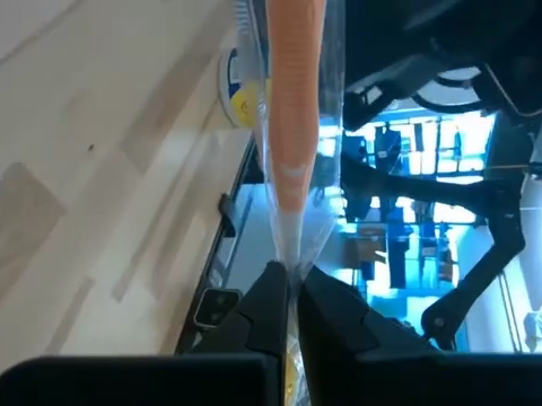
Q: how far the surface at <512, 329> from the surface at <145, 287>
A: 467.0 centimeters.
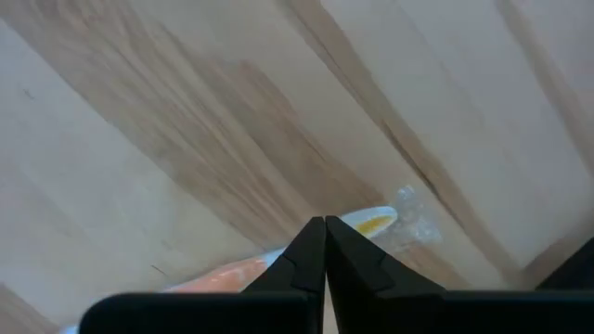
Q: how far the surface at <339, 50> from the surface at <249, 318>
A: 12.7 centimeters.
